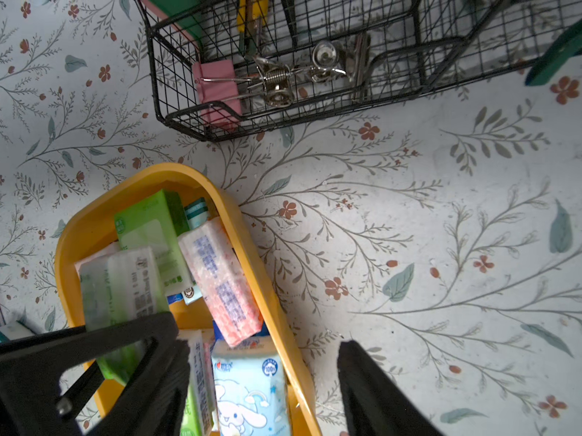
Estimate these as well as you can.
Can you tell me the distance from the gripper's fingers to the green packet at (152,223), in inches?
The gap is 5.5in.
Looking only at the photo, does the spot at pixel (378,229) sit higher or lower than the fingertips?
The spot at pixel (378,229) is higher in the photo.
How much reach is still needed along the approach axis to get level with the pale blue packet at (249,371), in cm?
Estimated 4.6cm.
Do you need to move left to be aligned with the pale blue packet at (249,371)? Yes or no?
Yes.
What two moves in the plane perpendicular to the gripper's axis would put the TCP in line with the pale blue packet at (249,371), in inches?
It's 0.5in left and 3.2in down.
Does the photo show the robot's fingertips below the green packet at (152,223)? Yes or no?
Yes.
